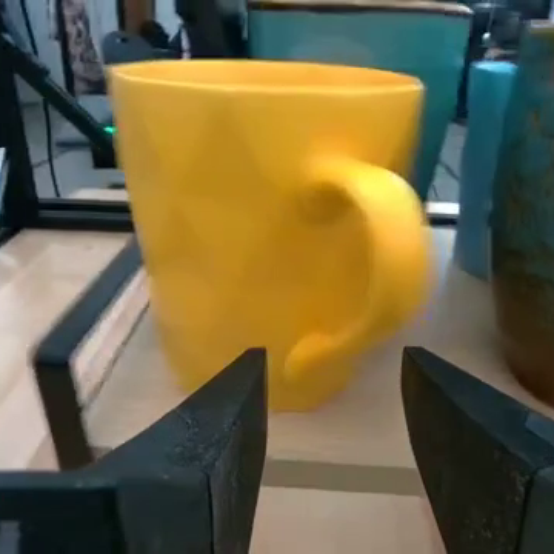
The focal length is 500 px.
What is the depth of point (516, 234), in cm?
14.6
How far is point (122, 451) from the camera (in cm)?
6.2
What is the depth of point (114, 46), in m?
3.072
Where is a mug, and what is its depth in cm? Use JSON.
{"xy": [263, 145], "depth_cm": 11.6}
